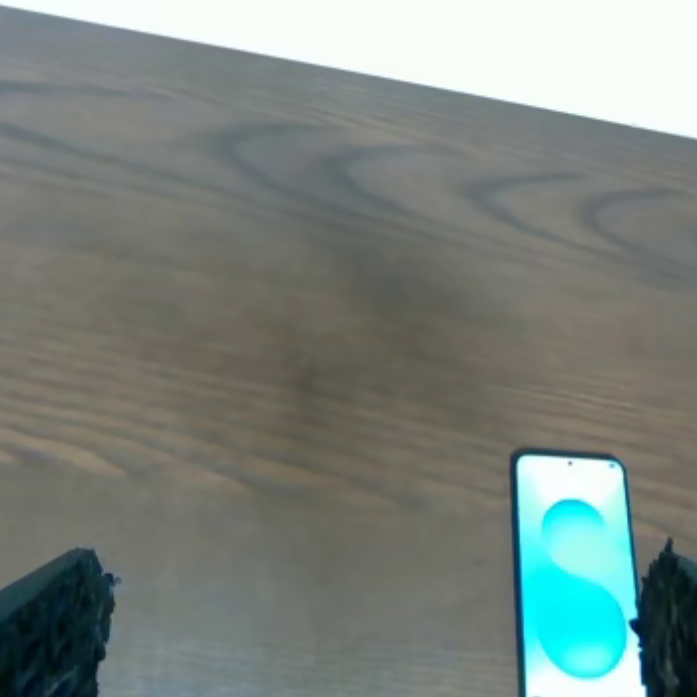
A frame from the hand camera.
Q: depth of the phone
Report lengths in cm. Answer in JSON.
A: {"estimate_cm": 40.0}
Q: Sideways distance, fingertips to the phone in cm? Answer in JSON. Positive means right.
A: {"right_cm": 11.9}
